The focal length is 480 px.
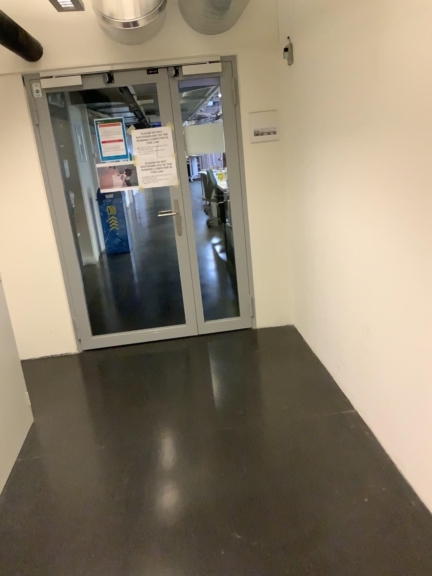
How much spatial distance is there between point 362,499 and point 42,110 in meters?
3.13

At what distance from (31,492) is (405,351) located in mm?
1848

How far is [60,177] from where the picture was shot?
358 centimetres

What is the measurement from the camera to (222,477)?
7.56 ft

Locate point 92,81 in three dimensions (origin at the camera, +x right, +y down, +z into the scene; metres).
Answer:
(-0.86, -1.41, 3.37)

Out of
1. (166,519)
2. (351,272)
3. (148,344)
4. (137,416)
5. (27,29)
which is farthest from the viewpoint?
(148,344)

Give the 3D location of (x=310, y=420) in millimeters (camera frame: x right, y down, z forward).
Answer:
(535, 779, 2684)

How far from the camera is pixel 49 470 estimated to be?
2461mm

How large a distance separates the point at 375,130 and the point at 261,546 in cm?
176

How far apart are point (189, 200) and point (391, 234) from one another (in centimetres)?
196

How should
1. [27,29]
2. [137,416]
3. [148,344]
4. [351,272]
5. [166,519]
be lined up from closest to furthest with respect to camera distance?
[166,519] < [351,272] < [137,416] < [27,29] < [148,344]

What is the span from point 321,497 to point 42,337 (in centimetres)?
259

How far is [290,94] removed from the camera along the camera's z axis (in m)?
3.25

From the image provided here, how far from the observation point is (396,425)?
2.17 m

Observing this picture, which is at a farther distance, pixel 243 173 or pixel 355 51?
pixel 243 173

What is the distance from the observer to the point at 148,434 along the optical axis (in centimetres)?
270

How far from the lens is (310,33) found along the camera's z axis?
270cm

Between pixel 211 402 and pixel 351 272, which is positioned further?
pixel 211 402

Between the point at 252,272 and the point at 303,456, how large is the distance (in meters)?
1.78

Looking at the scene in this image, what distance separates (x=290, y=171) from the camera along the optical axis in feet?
11.5

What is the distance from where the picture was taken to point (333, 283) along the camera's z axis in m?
2.86

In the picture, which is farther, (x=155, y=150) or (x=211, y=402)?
(x=155, y=150)

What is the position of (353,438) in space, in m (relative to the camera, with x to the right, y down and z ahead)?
(0.72, 0.82, 2.50)
